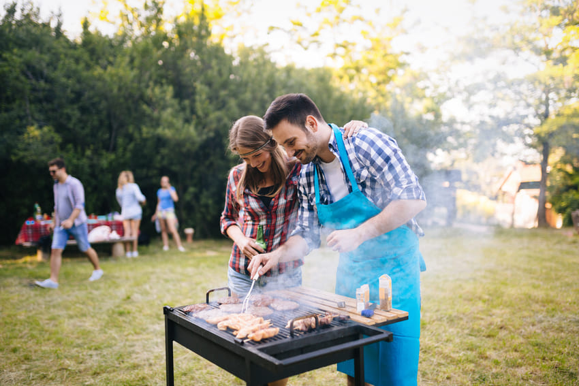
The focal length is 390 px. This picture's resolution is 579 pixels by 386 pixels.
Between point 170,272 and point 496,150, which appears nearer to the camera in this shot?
point 170,272

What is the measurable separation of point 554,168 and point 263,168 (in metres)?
18.0

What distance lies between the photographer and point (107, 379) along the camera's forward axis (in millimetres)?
3389

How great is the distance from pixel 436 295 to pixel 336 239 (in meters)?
4.38

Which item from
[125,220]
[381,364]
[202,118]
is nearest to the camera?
[381,364]

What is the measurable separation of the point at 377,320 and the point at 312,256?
7.53 metres

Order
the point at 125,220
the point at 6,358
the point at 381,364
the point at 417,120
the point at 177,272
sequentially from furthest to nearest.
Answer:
the point at 417,120 > the point at 125,220 > the point at 177,272 > the point at 6,358 > the point at 381,364

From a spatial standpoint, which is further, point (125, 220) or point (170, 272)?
point (125, 220)

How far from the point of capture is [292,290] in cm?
251

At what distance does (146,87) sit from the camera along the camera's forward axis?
11.9 meters

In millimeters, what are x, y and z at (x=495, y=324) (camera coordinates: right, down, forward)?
(2385, 1521, 4562)

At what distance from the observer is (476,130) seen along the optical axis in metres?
16.1

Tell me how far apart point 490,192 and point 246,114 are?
13765 mm

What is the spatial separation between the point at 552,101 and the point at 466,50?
2.81 meters

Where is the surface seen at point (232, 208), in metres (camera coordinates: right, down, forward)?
(-0.42, 0.12, 2.92)

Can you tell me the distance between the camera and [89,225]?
9.16 m

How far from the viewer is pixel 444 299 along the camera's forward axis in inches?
219

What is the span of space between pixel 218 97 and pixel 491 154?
13280mm

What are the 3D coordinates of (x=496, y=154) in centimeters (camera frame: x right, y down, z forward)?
(930, -172, 1773)

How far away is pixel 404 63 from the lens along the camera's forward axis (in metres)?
20.9

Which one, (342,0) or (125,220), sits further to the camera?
(342,0)

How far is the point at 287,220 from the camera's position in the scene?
8.81 ft

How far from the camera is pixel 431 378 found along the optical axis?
10.9ft
